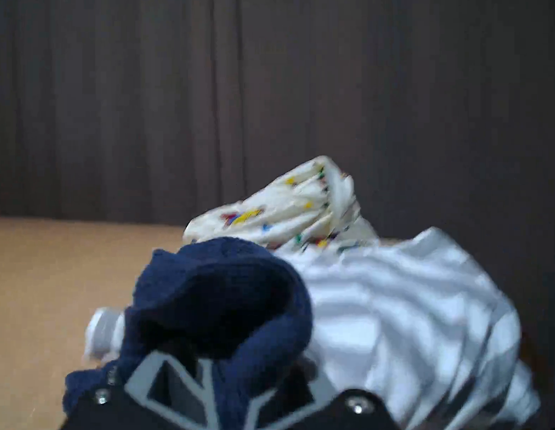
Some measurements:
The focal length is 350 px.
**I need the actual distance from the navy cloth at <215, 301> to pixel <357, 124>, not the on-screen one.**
About 39 inches

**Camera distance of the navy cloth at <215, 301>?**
About 4 inches

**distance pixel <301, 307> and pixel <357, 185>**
About 38 inches

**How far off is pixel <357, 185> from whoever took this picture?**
About 41 inches

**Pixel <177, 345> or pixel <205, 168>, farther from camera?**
Pixel <205, 168>

